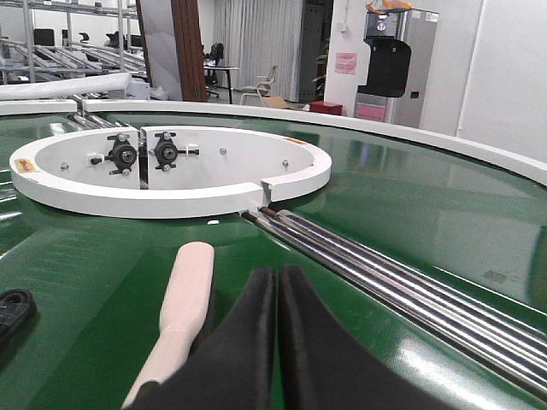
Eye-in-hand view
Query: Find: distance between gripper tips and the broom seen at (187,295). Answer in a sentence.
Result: From the fingertips, the distance to the broom seen at (187,295) comes to 0.247 metres.
